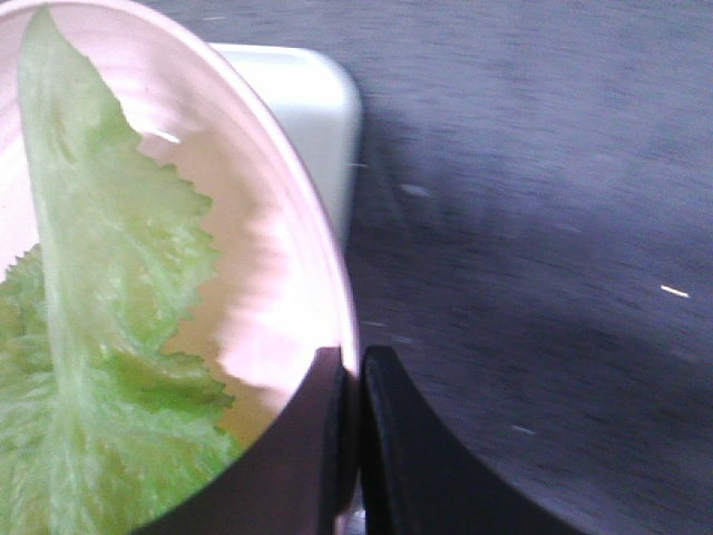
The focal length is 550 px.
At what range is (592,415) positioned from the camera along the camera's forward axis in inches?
8.79

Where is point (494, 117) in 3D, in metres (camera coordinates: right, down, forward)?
(0.065, -0.062, 0.259)

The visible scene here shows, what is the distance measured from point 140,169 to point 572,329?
17.9cm

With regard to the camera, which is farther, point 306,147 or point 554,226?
point 306,147

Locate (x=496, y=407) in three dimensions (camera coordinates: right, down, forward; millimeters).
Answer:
(58, 65, 230)

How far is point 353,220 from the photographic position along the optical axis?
260 millimetres

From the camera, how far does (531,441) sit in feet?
0.738

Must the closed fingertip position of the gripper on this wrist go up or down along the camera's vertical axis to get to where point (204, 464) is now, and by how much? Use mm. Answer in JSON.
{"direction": "down", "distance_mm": 20}

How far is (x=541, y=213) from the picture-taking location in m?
0.244

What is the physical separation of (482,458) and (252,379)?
0.122 meters

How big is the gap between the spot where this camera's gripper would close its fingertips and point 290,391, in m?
0.030

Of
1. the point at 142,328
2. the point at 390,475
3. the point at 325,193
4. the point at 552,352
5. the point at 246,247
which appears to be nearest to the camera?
the point at 390,475

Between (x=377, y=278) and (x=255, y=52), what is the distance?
0.129 meters

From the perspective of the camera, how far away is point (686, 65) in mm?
249

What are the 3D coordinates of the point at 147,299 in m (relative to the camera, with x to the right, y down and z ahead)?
(-0.049, 0.012, 0.130)

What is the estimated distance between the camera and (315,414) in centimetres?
8.8

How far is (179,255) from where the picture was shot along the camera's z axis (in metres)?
0.132

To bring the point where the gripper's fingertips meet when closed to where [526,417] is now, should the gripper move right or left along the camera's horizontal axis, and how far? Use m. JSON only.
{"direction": "right", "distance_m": 0.070}

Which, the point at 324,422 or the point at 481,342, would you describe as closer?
the point at 324,422

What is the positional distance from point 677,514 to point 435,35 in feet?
0.760

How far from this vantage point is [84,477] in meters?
0.131

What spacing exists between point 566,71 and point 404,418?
222mm

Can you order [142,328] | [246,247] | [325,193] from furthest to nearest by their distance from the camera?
[325,193] > [246,247] > [142,328]

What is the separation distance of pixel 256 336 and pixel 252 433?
0.085 feet

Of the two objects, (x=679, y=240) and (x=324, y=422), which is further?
(x=679, y=240)

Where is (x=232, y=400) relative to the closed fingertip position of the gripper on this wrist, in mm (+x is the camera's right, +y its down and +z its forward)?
(-33, 10, 26)

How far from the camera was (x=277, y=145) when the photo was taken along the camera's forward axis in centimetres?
12.7
